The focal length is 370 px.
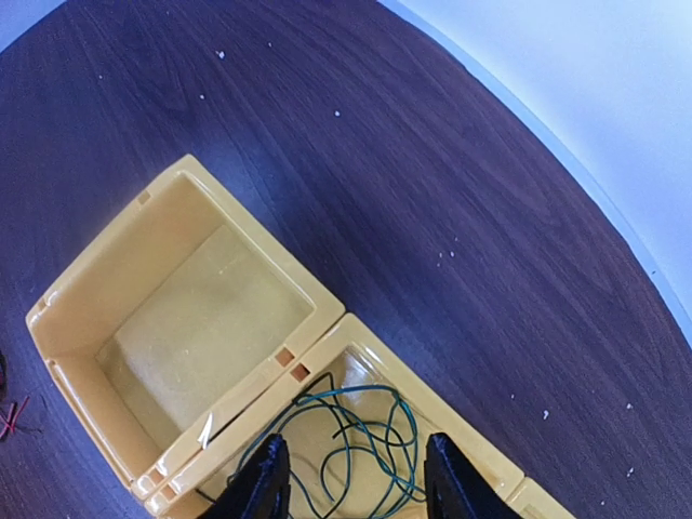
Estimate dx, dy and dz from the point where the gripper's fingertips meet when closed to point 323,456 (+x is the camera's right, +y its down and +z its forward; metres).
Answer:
(-0.019, 0.071, 0.116)

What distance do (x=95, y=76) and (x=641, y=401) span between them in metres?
0.611

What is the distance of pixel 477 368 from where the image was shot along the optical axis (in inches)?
9.07

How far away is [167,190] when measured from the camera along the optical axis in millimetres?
175

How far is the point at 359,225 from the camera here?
25.6 cm

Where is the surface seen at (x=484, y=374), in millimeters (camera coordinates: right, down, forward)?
(90, 79, 229)

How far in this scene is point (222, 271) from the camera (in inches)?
9.41

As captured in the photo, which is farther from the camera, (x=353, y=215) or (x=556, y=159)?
(x=556, y=159)

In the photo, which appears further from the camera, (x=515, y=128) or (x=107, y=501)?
(x=515, y=128)

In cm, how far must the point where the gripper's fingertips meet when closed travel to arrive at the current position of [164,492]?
11.0

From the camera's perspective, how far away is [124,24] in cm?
32.0

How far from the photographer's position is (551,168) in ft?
0.910

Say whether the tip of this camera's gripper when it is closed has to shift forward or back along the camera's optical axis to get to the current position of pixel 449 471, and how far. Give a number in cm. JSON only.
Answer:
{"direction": "back", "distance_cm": 2.1}

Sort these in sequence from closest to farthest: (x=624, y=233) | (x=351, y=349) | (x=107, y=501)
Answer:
(x=351, y=349), (x=107, y=501), (x=624, y=233)

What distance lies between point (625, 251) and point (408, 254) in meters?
0.201

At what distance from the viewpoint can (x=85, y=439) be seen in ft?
0.662

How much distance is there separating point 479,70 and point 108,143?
0.352 metres

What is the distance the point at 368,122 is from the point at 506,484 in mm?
263

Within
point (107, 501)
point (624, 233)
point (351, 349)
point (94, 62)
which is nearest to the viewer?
point (351, 349)

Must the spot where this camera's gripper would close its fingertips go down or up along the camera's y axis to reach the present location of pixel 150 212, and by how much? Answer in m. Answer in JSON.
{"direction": "up", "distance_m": 0.079}

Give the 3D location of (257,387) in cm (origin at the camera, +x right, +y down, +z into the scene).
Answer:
(-4.0, 5.6, 14.8)

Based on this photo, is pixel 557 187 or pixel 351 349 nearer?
pixel 351 349

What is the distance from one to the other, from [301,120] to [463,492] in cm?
27.6

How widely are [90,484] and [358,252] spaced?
0.902ft

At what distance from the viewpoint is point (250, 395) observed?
0.147 meters

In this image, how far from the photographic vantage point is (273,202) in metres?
0.258

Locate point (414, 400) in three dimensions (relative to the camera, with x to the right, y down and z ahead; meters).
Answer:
(0.028, 0.062, 0.150)
